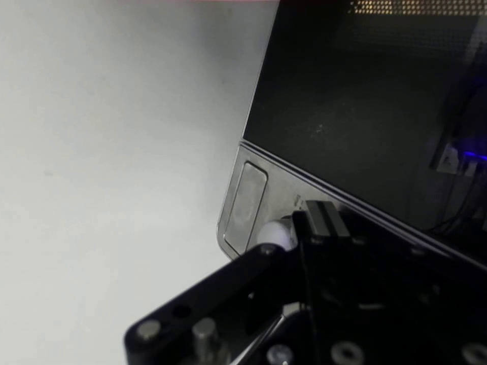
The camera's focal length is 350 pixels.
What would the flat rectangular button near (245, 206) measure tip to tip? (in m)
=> 0.058 metres
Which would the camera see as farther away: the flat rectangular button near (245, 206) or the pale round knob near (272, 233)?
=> the flat rectangular button
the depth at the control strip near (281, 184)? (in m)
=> 0.203 metres
